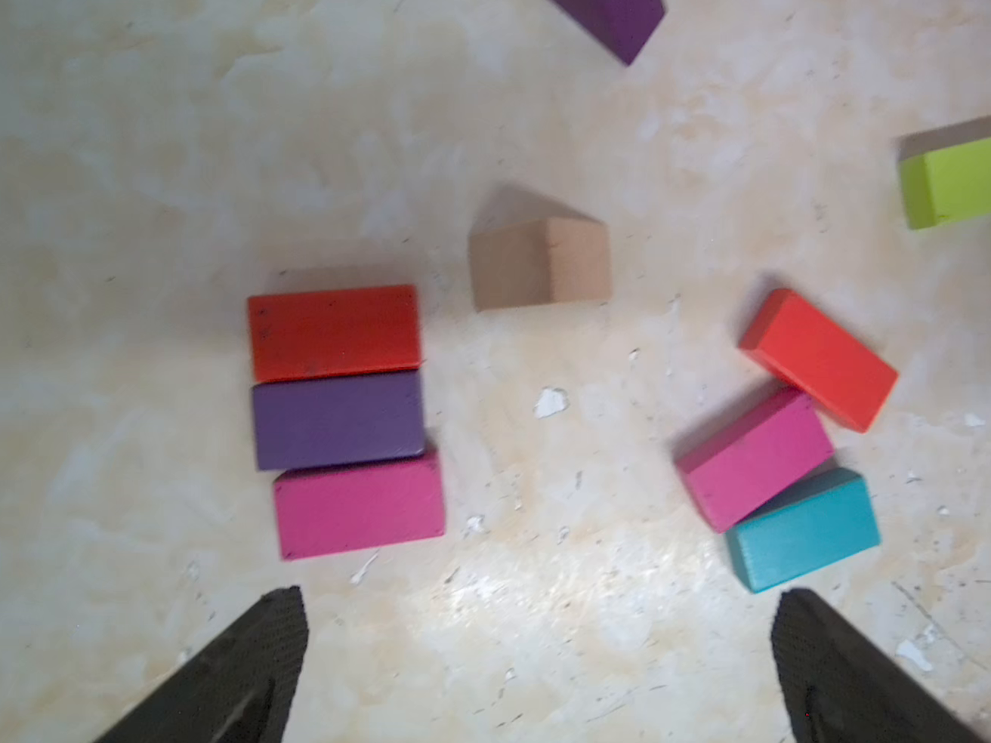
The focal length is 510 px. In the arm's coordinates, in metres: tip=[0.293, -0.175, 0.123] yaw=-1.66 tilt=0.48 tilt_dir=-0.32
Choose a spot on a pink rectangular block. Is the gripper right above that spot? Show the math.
Pink rectangular block: pixel (765, 452)
Going straight down, the gripper lands at: (500, 464)
Error right in the image ≈ 0.109 m
Error up in the image ≈ 0.004 m
Image right, in the arm's axes = (cos(yaw), sin(yaw)) = (cos(-1.66), sin(-1.66)) = (-0.089, -0.996)
Image up, in the arm's axes = (-sin(yaw), cos(yaw)) = (0.996, -0.089)
Move = error right × image right + error up × image up = 0.109 × (-0.089, -0.996) + 0.004 × (0.996, -0.089) = (-0.006, -0.109) m
New position = tip + move = (0.293, -0.175) + (-0.006, -0.109) = (0.287, -0.284) m
Length of the move = √((-0.006)² + (-0.109)²) = 0.109 m
Lined up (within 0.02 m)? 0.109 ≥ 0.02, so no
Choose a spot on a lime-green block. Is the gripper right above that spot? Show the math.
Lime-green block: pixel (977, 178)
Going straight down, the gripper lands at: (500, 464)
Error right in the image ≈ 0.204 m
Error up in the image ≈ 0.112 m
Image right, in the arm's axes = (cos(yaw), sin(yaw)) = (cos(-1.66), sin(-1.66)) = (-0.089, -0.996)
Image up, in the arm's axes = (-sin(yaw), cos(yaw)) = (0.996, -0.089)
Move = error right × image right + error up × image up = 0.204 × (-0.089, -0.996) + 0.112 × (0.996, -0.089) = (0.093, -0.213) m
New position = tip + move = (0.293, -0.175) + (0.093, -0.213) = (0.386, -0.388) m
Length of the move = √(0.093² + (-0.213)²) = 0.232 m
Lined up (within 0.02 m)? 0.232 ≥ 0.02, so no
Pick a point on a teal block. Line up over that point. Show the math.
Teal block: pixel (810, 528)
Going straight down, the gripper lands at: (500, 464)
Error right in the image ≈ 0.129 m
Error up in the image ≈ -0.027 m
Image right, in the arm's axes = (cos(yaw), sin(yaw)) = (cos(-1.66), sin(-1.66)) = (-0.089, -0.996)
Image up, in the arm's axes = (-sin(yaw), cos(yaw)) = (0.996, -0.089)
Move = error right × image right + error up × image up = 0.129 × (-0.089, -0.996) + (-0.027) × (0.996, -0.089) = (-0.038, -0.126) m
New position = tip + move = (0.293, -0.175) + (-0.038, -0.126) = (0.255, -0.301) m
Length of the move = √((-0.038)² + (-0.126)²) = 0.132 m
Lined up to begin with (within 0.02 m)? 0.132 ≥ 0.02, so no
